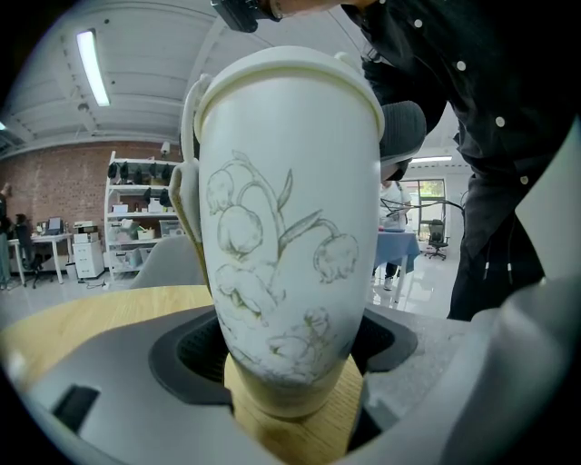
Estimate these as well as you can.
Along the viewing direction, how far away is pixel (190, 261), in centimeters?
49.5 centimeters
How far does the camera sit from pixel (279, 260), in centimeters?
6.0 centimeters
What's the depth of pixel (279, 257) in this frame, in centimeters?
5.9 centimeters
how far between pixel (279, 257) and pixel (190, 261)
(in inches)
24.0 inches
